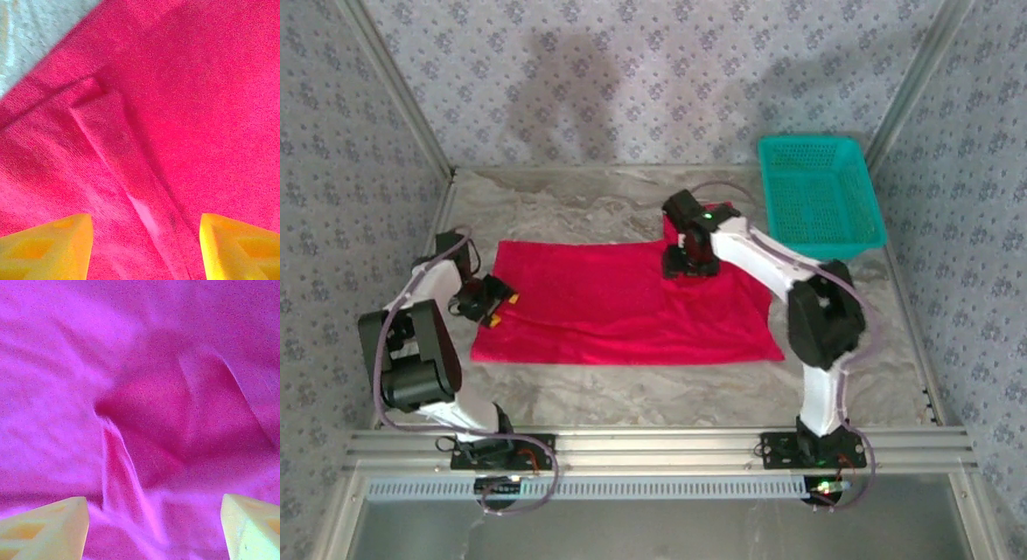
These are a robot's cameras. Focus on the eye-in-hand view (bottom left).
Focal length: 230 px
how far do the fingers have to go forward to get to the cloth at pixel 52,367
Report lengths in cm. 10.1 cm
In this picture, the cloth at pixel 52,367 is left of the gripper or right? Left
